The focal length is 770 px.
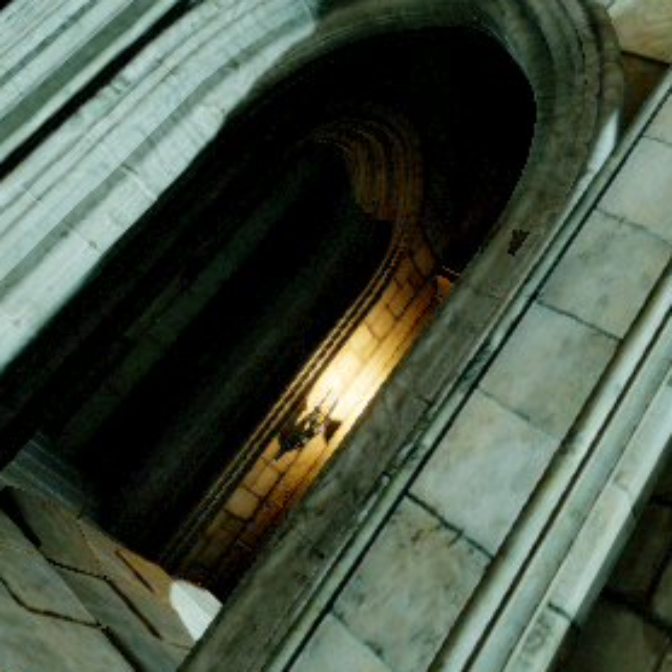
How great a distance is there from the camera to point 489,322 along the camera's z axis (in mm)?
3397

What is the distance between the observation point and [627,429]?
313cm

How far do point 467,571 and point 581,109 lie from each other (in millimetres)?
2322

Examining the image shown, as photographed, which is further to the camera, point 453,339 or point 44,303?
point 44,303

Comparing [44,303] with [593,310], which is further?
[44,303]

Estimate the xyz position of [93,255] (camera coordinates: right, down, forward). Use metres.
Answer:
(-1.54, -0.58, 5.31)

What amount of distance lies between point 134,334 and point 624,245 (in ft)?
30.2

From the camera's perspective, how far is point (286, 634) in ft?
10.4

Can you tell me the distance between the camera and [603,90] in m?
3.71

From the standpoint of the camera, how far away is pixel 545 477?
3.01 meters

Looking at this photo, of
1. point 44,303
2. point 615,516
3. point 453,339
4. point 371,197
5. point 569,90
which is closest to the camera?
point 615,516

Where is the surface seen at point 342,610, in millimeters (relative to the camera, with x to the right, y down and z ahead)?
(55, 958, 3159)

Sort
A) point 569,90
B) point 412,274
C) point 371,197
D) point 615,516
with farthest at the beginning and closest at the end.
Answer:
point 412,274 → point 371,197 → point 569,90 → point 615,516

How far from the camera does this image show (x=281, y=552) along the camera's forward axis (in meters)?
3.45

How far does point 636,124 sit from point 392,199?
5.89 m

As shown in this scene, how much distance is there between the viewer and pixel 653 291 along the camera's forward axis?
123 inches

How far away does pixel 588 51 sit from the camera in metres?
3.92

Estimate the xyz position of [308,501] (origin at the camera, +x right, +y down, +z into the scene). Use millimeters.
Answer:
(-84, 644, 3502)

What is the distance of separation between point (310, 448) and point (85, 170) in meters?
5.50

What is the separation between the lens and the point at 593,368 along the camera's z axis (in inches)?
123

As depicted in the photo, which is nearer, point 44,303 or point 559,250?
point 559,250

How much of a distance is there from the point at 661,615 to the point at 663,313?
117 centimetres

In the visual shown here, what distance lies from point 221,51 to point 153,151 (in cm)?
85
